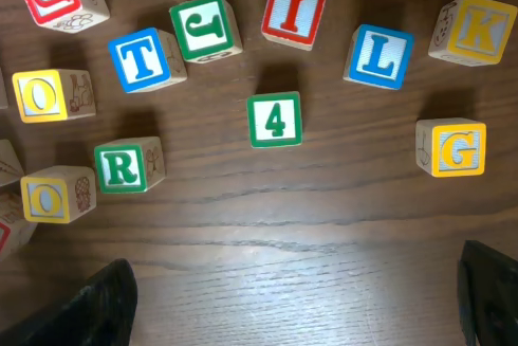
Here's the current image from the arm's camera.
If you extend the line from the wooden block at pixel 450,138 through the green block at pixel 274,108 beyond the green block at pixel 274,108, does it keep heading left or right horizontally?
Left.

Is the list [the red-bordered cube at pixel 295,3, the blue-lettered block at pixel 380,53] already sorted by image x from smallest to largest, with x growing rightward?
Yes.

For the blue-lettered block at pixel 380,53 to have a larger x coordinate than the green block at pixel 274,108, which way must the x-axis increase across the image: right or left?
Right.

If a sheet were pulled sideways across the picture so it covered the red-bordered cube at pixel 295,3 before the wooden block at pixel 450,138, which side would it come from, right or left?
Left.

If a scanner read this picture from top to bottom, which of the red-bordered cube at pixel 295,3 or the green block at pixel 274,108 would get scanned last?
The green block.

